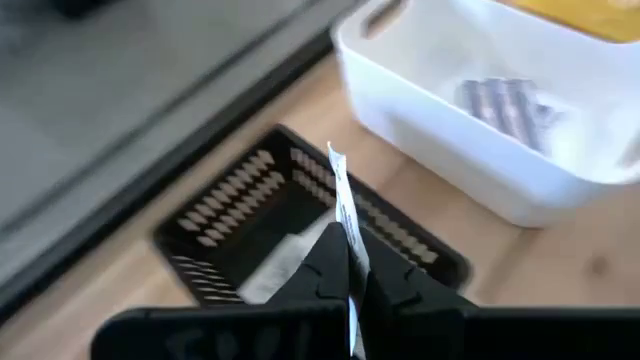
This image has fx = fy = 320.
camera-to-black slotted plastic bin at pixel (235, 216) distance (inches)	9
the point at (189, 156) z-depth (inches)	11
estimated depth of the point at (236, 264) (inches)	9
the point at (589, 290) camera distance (inches)	8
the point at (255, 88) / the black slotted plastic bin at pixel (235, 216) distance (inches)	5
